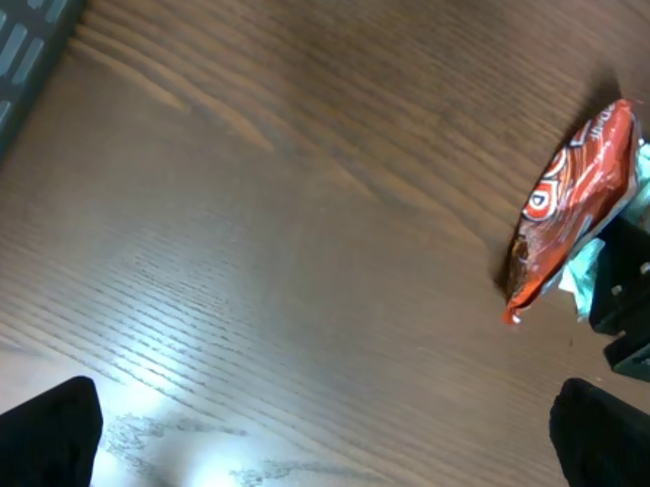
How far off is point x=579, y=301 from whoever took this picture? 31.3 centimetres
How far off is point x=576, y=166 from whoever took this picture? 31.6 centimetres
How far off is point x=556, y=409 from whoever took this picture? 9.6 centimetres
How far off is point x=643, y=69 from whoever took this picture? 33.6 centimetres
